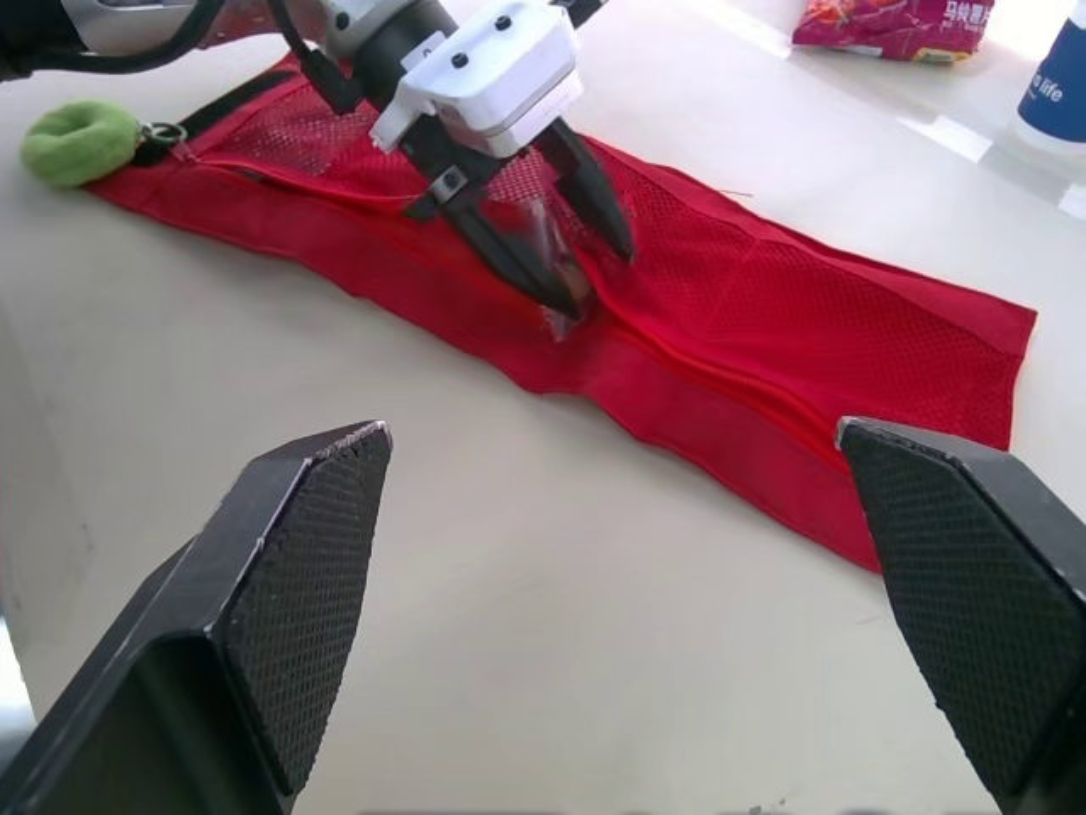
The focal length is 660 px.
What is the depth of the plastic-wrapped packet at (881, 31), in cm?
46.9
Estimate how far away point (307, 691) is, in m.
0.070
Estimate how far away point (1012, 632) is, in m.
0.065
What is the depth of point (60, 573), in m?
0.236
